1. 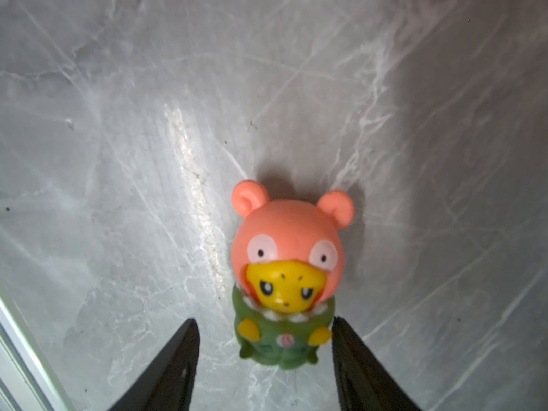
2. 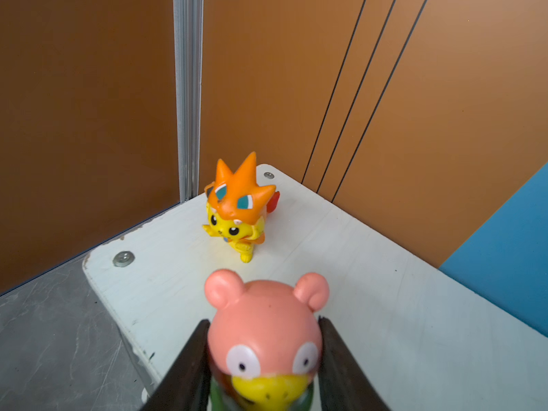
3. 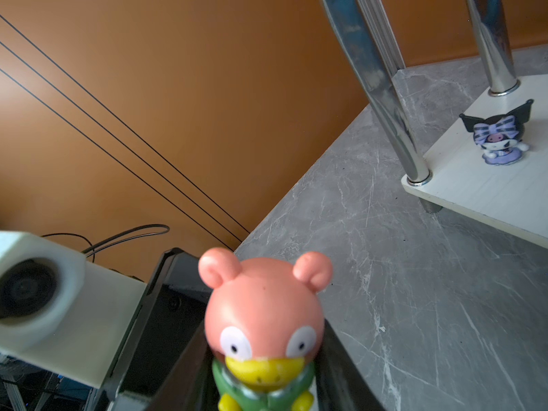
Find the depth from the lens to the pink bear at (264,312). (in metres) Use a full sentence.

The distance between the lens and the pink bear at (264,312) is 0.066 meters.

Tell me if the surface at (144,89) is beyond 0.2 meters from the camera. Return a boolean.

True

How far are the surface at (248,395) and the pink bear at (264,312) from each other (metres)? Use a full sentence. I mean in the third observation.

As the crow flies, the surface at (248,395) to the pink bear at (264,312) is 0.024 meters.

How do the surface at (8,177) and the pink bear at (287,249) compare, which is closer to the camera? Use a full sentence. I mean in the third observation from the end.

Weighing the surface at (8,177) against the pink bear at (287,249) for camera distance, the nearer is the pink bear at (287,249).

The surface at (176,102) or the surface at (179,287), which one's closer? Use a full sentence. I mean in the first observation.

Looking at the surface at (179,287) and the surface at (176,102), the camera sits closer to the surface at (176,102).

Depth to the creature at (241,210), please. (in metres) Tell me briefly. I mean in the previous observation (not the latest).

The depth of the creature at (241,210) is 0.129 meters.

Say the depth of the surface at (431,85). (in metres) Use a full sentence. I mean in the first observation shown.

From the lens, the surface at (431,85) is about 0.087 meters away.

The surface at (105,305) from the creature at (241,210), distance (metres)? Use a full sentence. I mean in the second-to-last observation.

From the surface at (105,305) to the creature at (241,210) it is 0.095 meters.

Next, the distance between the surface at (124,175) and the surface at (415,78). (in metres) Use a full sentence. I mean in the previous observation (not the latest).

The direct distance between the surface at (124,175) and the surface at (415,78) works out to 0.597 meters.

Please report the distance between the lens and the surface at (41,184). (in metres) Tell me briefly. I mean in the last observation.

The surface at (41,184) sits 0.477 meters from the camera.

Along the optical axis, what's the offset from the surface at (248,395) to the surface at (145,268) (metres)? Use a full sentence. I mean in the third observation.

Along the optical axis, the surface at (145,268) lies beyond the surface at (248,395) by 0.554 meters.

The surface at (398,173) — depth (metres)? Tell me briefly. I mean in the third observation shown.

The scene depth at the surface at (398,173) is 0.441 meters.

